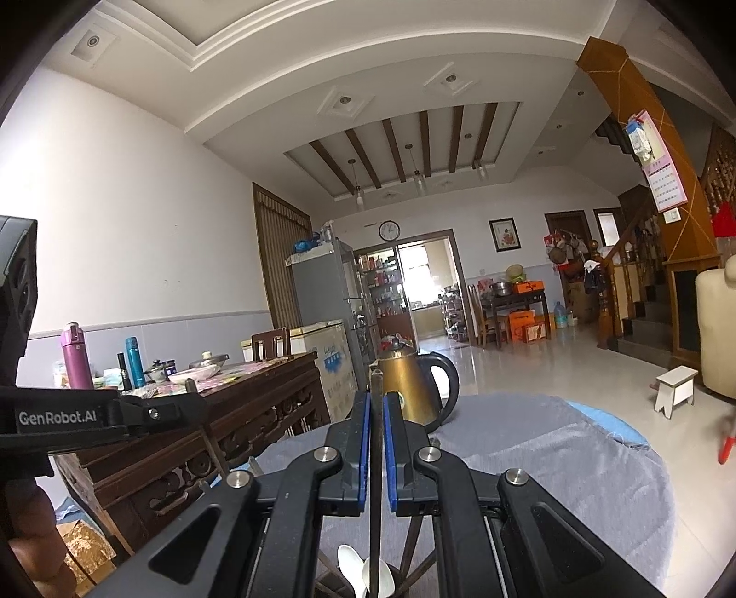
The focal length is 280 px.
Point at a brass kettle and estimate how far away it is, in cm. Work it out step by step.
Pixel: (407, 370)
Edges: (377, 360), (455, 405)
Size in pixels = sqrt((455 - 377)**2 + (405 - 360)**2) = 90 px
Actual size ~ 20.5 cm
Depth = focal length * actual size / size in pixels = 280 * 20.5 / 90 = 63.8 cm
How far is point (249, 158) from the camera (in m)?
2.320
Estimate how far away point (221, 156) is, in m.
2.091
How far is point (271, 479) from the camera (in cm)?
7.2
